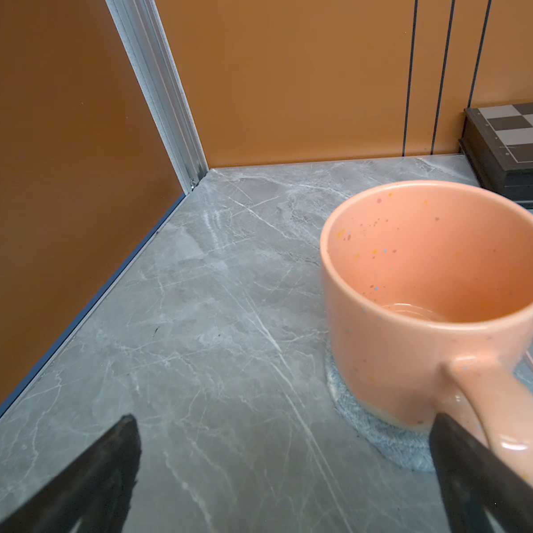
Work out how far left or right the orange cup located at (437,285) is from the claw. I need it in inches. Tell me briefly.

Best guess: 4 inches right.

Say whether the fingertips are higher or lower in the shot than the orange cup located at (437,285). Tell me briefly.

The fingertips are lower in the shot.

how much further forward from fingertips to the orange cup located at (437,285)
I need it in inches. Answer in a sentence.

I'd say 4 inches.

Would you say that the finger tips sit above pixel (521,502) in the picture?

Yes.

